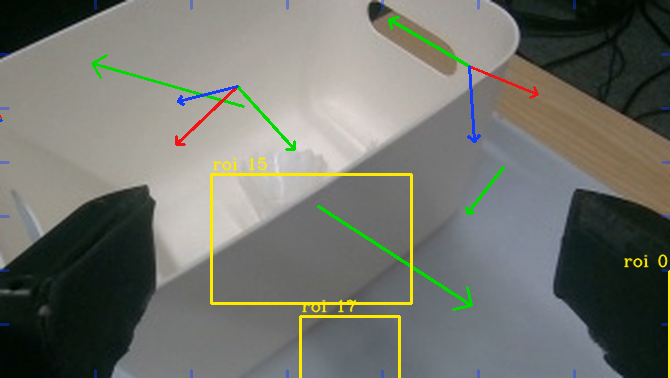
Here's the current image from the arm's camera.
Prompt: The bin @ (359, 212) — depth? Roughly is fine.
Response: 22 cm

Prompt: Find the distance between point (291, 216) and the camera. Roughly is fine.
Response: 19 cm

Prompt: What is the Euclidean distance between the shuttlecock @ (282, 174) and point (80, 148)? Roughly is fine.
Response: 14 cm

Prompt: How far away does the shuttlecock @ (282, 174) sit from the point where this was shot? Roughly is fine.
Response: 36 cm

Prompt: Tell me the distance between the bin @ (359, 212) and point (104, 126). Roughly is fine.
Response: 19 cm

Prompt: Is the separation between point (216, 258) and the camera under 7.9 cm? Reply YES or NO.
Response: NO

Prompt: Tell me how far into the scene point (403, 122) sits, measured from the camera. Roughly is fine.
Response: 36 cm

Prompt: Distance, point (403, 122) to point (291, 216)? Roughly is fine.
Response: 20 cm

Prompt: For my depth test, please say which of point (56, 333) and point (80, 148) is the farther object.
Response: Point (80, 148)

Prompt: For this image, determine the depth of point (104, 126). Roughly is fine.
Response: 31 cm

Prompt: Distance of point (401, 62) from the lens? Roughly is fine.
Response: 34 cm

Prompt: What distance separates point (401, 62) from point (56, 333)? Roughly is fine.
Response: 31 cm

